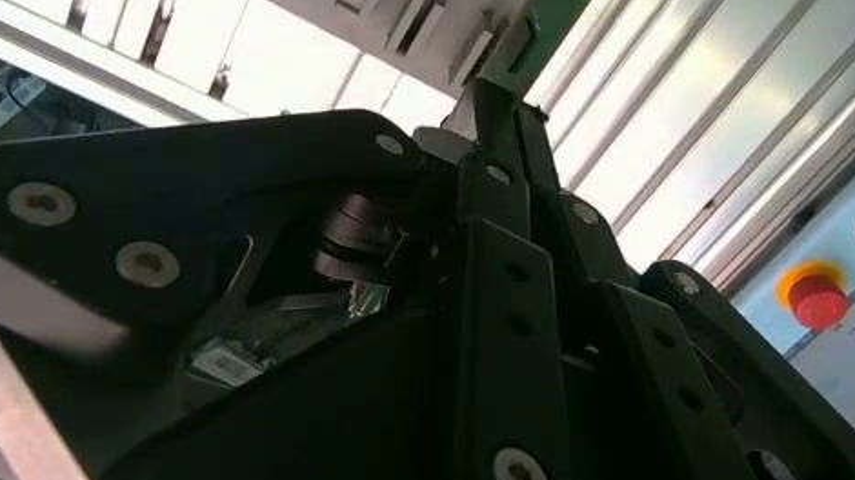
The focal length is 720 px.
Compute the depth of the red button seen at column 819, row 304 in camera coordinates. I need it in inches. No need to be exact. From the viewpoint of this photo, the red button seen at column 819, row 304 is 15 inches away.
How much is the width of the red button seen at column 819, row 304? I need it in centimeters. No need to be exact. The estimated width of the red button seen at column 819, row 304 is 3 centimeters.
